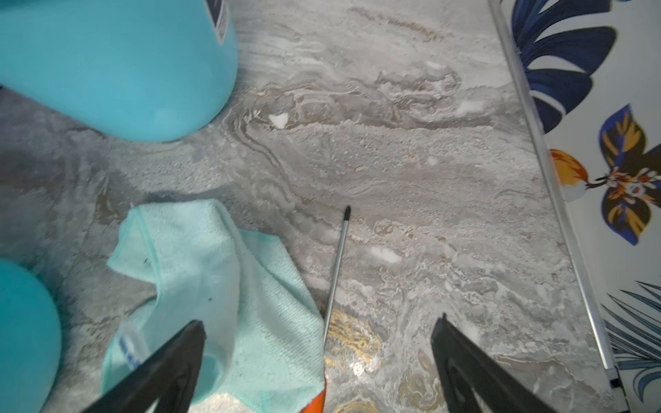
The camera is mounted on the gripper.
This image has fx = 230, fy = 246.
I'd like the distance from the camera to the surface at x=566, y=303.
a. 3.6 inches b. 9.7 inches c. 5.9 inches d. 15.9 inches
b
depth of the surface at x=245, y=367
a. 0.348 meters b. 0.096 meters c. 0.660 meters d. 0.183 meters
d
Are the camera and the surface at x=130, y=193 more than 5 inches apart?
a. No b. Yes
b
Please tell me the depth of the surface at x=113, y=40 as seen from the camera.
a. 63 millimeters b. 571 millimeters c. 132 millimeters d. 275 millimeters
c
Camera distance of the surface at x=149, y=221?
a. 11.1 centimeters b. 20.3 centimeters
b
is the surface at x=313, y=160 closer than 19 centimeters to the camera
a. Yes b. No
b
